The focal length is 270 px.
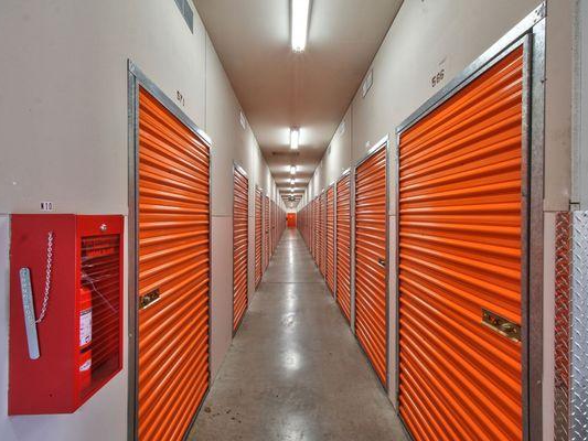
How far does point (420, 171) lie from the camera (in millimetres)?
1946

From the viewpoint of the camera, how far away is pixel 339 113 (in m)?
4.67

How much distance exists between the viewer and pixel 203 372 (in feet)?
8.37

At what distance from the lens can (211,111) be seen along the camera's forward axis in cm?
280

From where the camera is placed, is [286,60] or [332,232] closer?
[286,60]

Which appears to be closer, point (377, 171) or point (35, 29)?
point (35, 29)

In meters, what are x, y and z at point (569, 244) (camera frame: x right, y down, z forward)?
(0.93, 0.08, 0.88)

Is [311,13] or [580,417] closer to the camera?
[580,417]

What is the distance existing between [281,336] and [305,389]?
1.23 metres

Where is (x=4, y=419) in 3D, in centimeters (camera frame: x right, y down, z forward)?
(-85, 59, 81)

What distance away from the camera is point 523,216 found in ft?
3.49

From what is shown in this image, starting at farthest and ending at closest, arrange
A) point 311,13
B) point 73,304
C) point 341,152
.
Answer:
1. point 341,152
2. point 311,13
3. point 73,304

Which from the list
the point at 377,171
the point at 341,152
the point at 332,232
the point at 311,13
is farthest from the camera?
the point at 332,232

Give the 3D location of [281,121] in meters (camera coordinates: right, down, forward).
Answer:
(-0.23, -1.90, 5.16)

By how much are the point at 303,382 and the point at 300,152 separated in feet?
19.2

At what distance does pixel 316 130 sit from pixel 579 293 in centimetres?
520

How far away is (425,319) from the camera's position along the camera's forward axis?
1.87 meters

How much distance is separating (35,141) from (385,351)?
9.47 ft

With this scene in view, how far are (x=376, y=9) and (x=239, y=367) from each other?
3.89 m

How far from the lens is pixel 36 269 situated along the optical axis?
32.9 inches

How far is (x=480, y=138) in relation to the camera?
1344mm

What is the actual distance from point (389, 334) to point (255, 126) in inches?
176

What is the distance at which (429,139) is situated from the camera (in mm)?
1831
